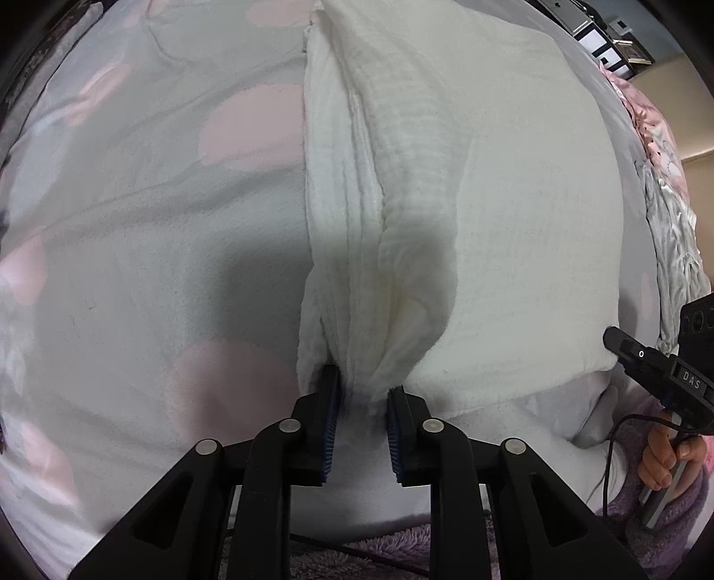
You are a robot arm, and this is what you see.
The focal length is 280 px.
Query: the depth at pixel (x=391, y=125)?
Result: about 0.119m
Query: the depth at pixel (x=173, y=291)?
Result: about 0.114m
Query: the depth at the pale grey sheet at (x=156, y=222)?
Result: about 0.113m
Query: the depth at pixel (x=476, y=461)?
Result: about 0.065m
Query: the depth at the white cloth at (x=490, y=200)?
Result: about 0.141m
